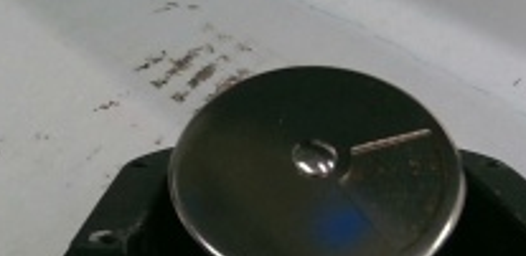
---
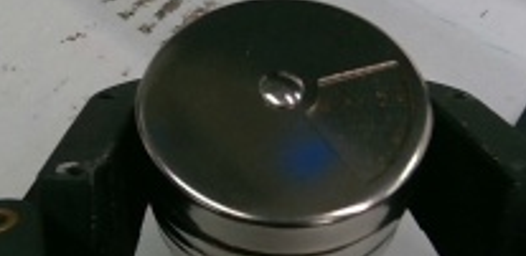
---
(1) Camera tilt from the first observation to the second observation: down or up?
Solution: down
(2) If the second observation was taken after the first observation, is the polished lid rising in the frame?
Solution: yes
